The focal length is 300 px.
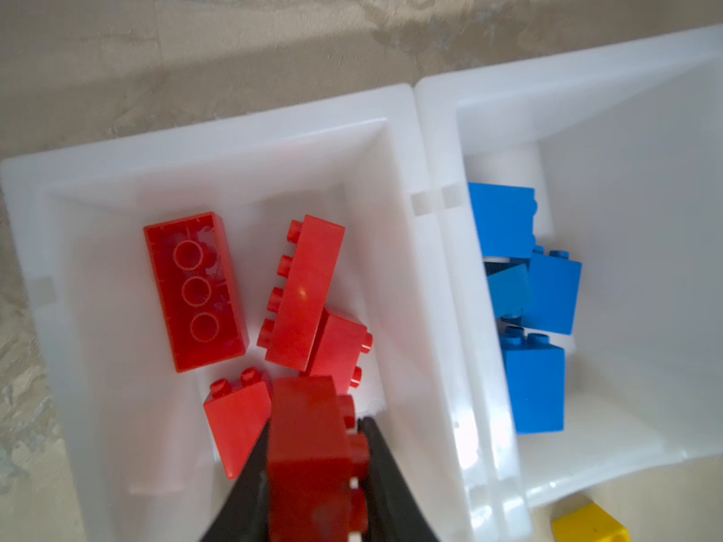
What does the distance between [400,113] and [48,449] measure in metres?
0.223

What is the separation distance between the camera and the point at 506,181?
0.185m

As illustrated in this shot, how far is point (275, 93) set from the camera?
15.7 cm

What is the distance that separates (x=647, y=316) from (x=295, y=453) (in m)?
0.176

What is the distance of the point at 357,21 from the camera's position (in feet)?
0.542

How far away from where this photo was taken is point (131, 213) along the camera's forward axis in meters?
0.111

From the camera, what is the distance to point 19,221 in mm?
71

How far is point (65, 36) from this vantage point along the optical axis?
0.435ft

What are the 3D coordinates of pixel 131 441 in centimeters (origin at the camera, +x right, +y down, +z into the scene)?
(-7.4, 5.1, 9.1)

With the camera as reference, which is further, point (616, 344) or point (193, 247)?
point (616, 344)

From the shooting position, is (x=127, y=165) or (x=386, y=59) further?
(x=386, y=59)

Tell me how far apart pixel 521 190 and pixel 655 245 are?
0.197 ft

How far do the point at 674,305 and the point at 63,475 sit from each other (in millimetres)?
302

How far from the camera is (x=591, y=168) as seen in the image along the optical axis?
166 mm

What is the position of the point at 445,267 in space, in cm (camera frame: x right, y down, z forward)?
(2.5, -0.1, 10.0)

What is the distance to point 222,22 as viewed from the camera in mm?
149

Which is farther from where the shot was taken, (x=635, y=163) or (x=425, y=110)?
(x=635, y=163)

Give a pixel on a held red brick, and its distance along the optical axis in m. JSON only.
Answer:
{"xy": [309, 469], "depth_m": 0.066}
